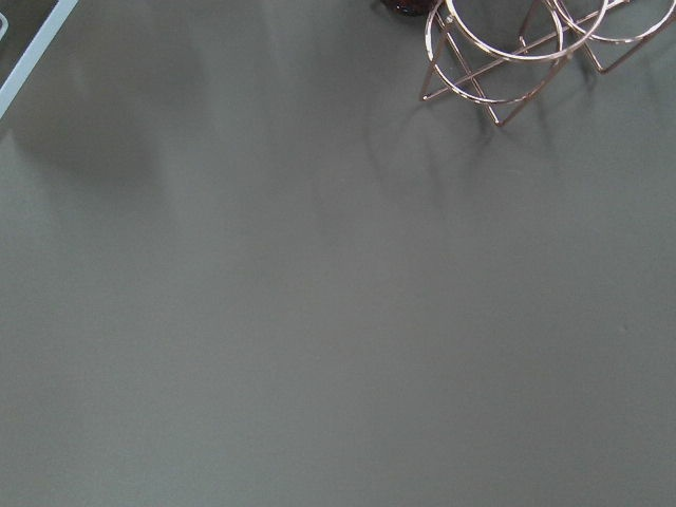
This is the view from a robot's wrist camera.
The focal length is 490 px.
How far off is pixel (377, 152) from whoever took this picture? 368 mm
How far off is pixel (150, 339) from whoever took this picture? 360 mm
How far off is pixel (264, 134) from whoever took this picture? 370 mm
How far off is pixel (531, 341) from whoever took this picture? 358 mm
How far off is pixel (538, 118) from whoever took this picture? 370 mm
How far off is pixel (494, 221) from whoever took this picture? 364 mm
